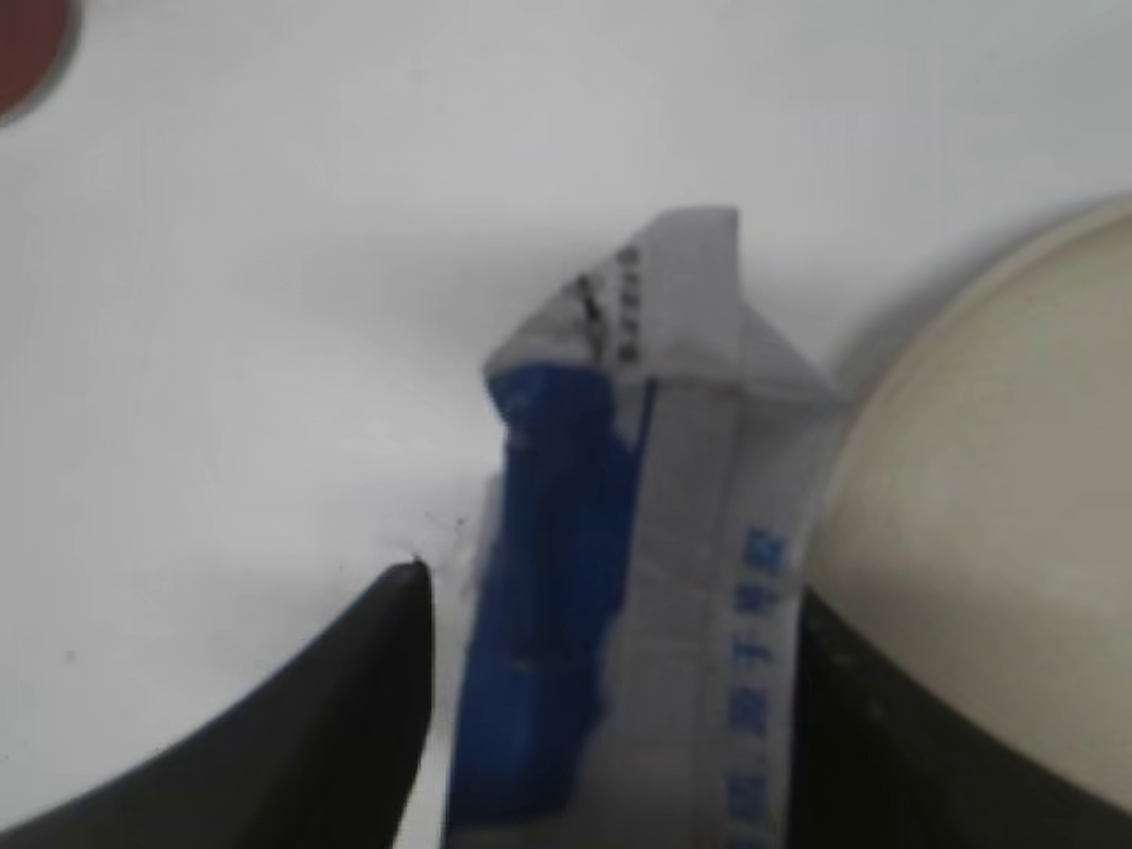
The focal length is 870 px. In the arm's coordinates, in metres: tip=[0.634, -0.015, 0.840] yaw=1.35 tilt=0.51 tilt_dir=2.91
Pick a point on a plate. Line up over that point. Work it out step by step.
Plate: at (993, 494)
Going straight down, the gripper lands at: (586, 634)
Offset right in the picture ≈ 0.077 m
Offset up in the picture ≈ 0.022 m
Picture right, in the arm's axes = (cos(yaw), sin(yaw)) = (cos(1.35), sin(1.35)) = (0.219, 0.976)
Picture up, in the arm's axes = (-sin(yaw), cos(yaw)) = (-0.976, 0.219)
Move = offset right * picture right + offset up * picture up = 0.077 * (0.219, 0.976) + 0.022 * (-0.976, 0.219) = (-0.005, 0.080) m
Goal = tip + move = (0.634, -0.015) + (-0.005, 0.080) = (0.629, 0.065) m
Distance to move = sqrt((-0.005)^2 + 0.080^2) = 0.080 m
Already lined up (within 0.02 m)? 0.080 >= 0.02, so no
